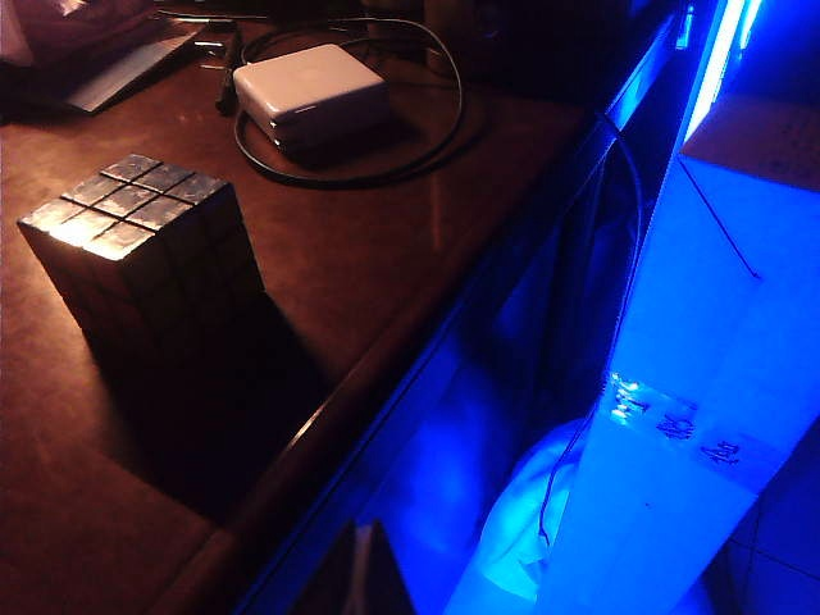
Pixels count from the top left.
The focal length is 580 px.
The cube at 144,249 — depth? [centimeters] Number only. 20.6
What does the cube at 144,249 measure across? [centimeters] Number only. 8.1
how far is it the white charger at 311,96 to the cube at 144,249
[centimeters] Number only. 18.8
